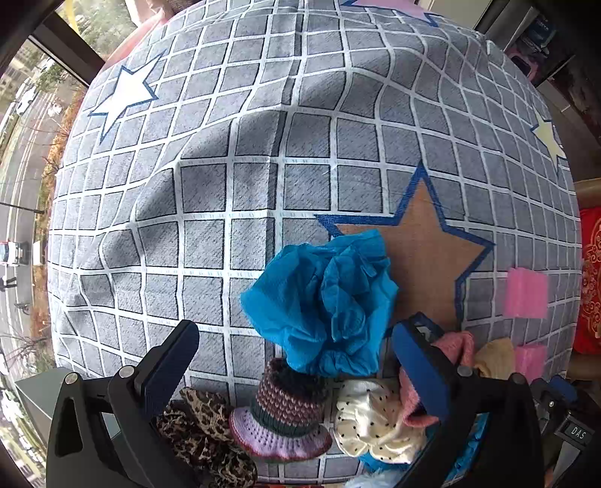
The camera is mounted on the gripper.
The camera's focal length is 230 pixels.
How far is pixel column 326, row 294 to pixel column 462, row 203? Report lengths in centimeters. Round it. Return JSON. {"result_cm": 15}
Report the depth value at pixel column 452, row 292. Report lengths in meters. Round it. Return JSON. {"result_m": 0.15}
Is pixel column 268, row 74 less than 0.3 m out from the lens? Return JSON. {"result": true}
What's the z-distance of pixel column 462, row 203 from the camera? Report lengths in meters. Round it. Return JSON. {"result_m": 0.15}
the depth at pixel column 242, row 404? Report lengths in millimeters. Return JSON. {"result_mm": 156}
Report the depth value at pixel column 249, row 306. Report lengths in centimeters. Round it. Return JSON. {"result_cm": 11}
